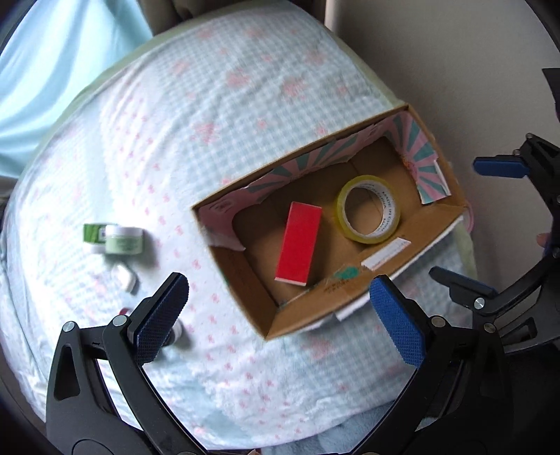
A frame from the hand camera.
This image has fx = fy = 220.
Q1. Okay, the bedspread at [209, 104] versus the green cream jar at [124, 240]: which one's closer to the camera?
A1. the green cream jar

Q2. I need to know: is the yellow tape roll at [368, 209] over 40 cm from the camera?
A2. no

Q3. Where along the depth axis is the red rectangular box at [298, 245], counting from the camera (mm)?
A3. 273 mm

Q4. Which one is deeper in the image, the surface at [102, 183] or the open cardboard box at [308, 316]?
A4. the surface at [102, 183]

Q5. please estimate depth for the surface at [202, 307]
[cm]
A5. 31.0 cm

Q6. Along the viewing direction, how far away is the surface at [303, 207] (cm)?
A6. 27.9 cm

